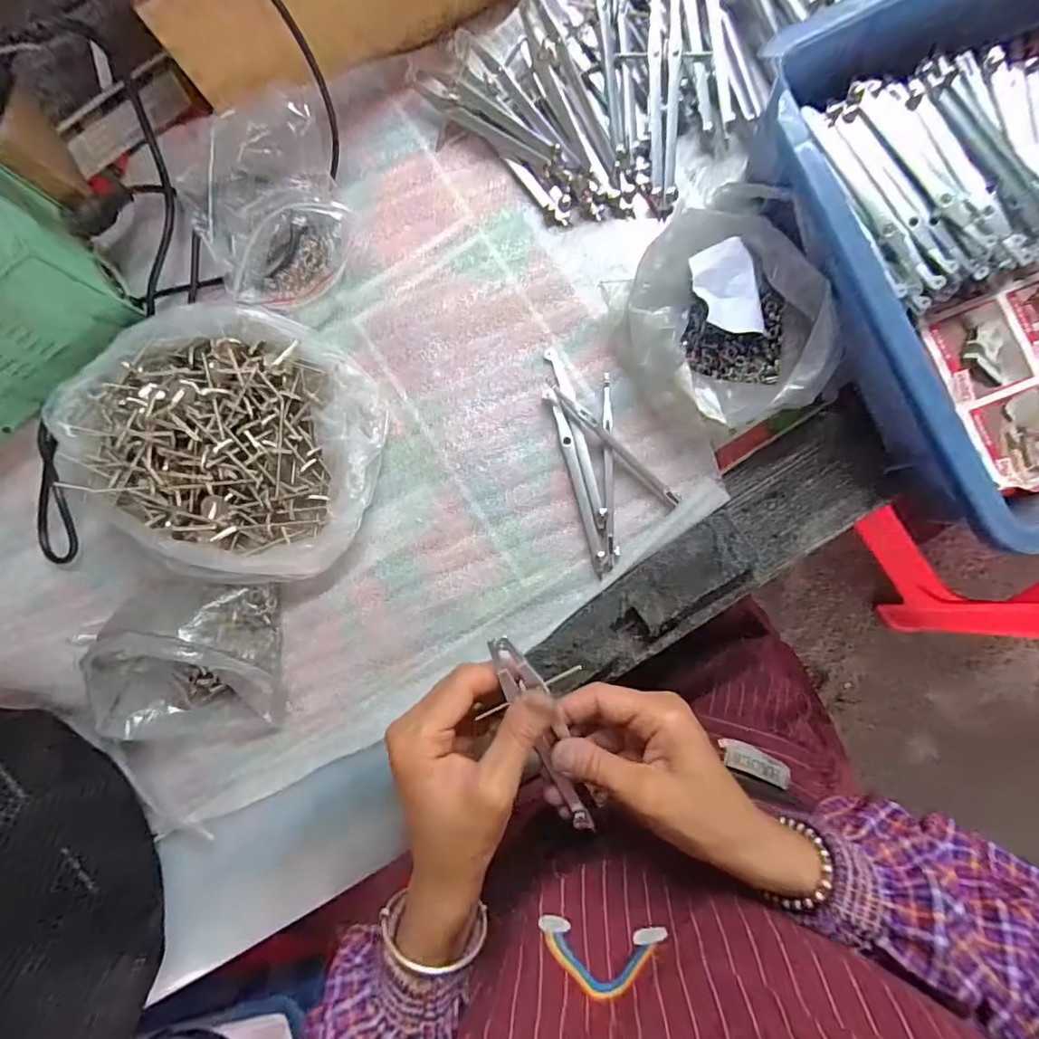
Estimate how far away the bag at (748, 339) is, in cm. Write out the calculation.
Opposite edges: (674, 214), (771, 415)
True size ≈ 13.5 cm
Size in pixels = sqrt((771 - 674)^2 + (415 - 214)^2) = 223 px
Focal length ≈ 540 px
Depth = focal length * true size / size in pixels = 540 * 13.5 / 223 = 32.7 cm
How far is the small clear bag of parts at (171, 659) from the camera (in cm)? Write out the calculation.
Opposite edges: (81, 661), (281, 661)
True size ≈ 13.0 cm
Size in pixels = 281 - 81 = 200 px
Depth = focal length * true size / size in pixels = 540 * 13.0 / 200 = 35.1 cm
